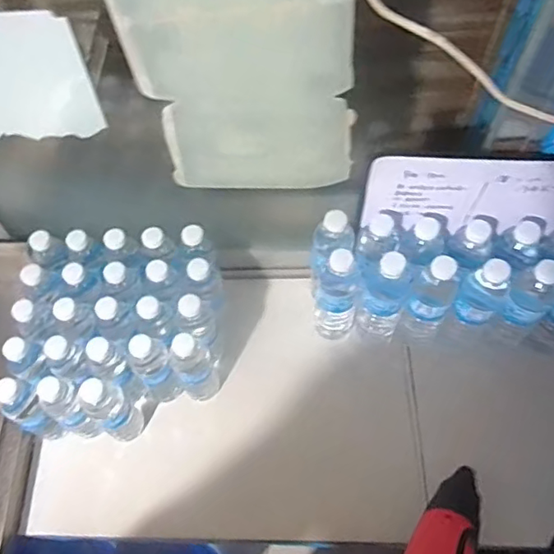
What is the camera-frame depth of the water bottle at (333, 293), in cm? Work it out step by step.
Edges: (336, 248), (335, 338)
Real span across the line of sight: about 13.4 cm
Span in the image = sqrt((336 - 335)^2 + (338 - 248)^2) = 90 px
Focal length: about 550 px
Distance from the camera = focal length * real span / span in the image = 550 * 13.4 / 90 = 81.9 cm
